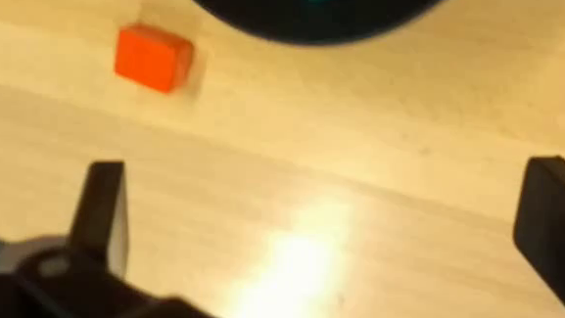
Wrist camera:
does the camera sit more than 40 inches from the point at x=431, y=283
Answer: nope
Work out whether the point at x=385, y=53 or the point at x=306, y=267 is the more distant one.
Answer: The point at x=306, y=267 is further away.
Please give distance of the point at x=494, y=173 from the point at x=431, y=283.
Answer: About 3.0 inches, straight-line.
